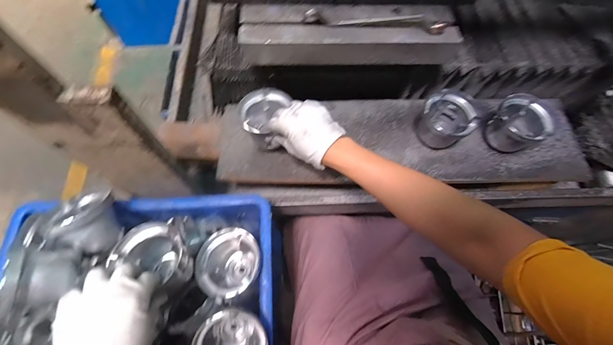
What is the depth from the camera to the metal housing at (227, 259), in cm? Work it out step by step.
Edge pixels: (227, 227), (227, 299)
True size parallel to the image plane ≈ 11.4 cm
Apparent size = 299 - 227 = 72 px
Focal length ≈ 280 px
Depth = focal length * true size / apparent size = 280 * 11.4 / 72 = 44.3 cm
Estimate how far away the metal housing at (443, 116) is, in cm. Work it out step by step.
Edge pixels: (417, 121), (479, 121)
True size parallel to the image plane ≈ 11.6 cm
Apparent size = 479 - 417 = 62 px
Depth = focal length * true size / apparent size = 280 * 11.6 / 62 = 52.4 cm
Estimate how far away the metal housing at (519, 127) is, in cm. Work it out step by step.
Edge pixels: (484, 128), (554, 128)
True size parallel to the image plane ≈ 13.1 cm
Apparent size = 554 - 484 = 70 px
Depth = focal length * true size / apparent size = 280 * 13.1 / 70 = 52.4 cm
